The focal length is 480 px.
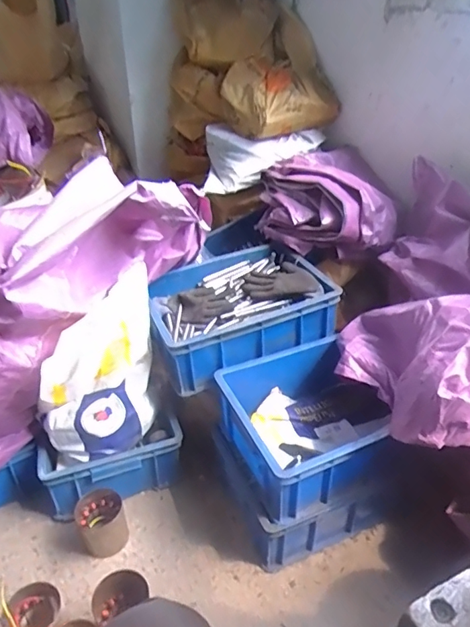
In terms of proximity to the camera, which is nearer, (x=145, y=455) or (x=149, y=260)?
(x=145, y=455)

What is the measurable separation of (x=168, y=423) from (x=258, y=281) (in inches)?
15.15

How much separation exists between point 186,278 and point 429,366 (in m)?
0.630

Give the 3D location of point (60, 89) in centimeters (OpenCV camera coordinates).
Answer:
(-62.4, -80.2, 173.3)

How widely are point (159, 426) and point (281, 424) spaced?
272 mm

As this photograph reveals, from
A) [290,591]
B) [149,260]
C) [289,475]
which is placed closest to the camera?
[289,475]

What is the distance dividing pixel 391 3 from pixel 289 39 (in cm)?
34.3

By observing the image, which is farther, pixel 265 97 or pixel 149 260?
pixel 265 97

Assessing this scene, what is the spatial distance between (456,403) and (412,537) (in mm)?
330

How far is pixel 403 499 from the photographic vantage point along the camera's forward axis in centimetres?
90.7

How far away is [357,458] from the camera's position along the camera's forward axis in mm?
851

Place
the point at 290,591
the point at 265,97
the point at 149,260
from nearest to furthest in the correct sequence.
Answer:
the point at 290,591, the point at 149,260, the point at 265,97

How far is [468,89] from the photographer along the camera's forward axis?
110.9 centimetres

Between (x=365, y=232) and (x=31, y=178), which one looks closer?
(x=365, y=232)

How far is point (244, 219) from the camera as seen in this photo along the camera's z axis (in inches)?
59.34

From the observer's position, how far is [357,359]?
0.940m

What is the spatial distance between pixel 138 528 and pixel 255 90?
3.931 ft

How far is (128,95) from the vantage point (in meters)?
1.763

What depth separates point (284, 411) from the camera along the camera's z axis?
1.043 metres

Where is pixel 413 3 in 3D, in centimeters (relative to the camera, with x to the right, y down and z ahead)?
(42.0, -73.2, 114.1)

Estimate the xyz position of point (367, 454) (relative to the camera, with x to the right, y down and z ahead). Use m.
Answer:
(0.233, 0.249, 0.852)

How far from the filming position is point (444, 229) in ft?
3.564

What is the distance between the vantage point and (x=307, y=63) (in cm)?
143.1
